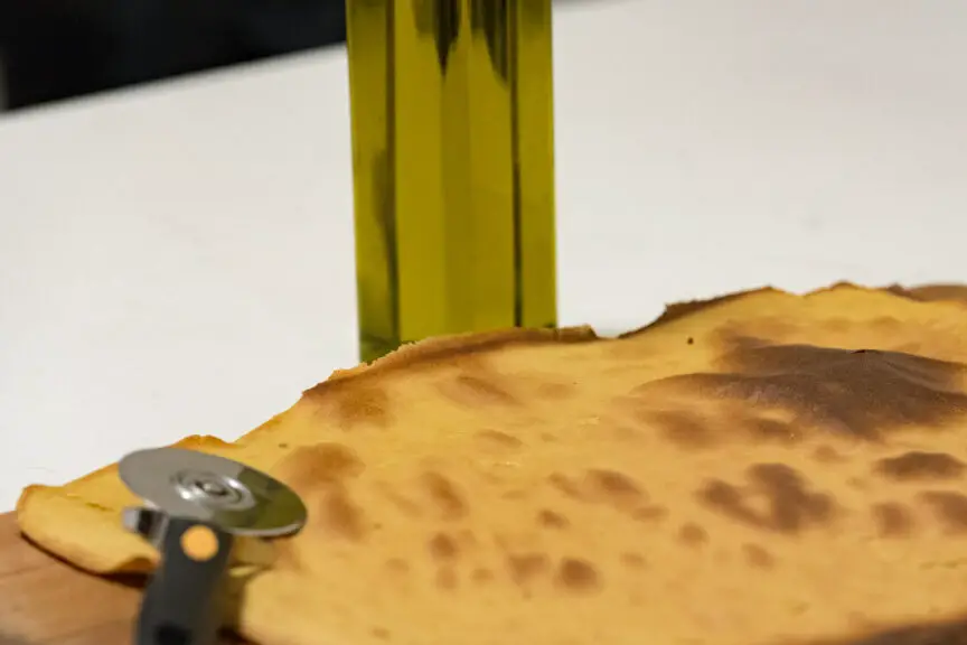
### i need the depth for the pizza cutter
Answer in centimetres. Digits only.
112.9

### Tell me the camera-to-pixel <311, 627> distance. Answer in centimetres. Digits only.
115.6

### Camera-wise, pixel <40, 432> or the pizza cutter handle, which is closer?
pizza cutter handle

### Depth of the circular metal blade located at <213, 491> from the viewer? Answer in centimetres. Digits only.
118.4

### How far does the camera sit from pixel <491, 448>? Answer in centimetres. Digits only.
132.3

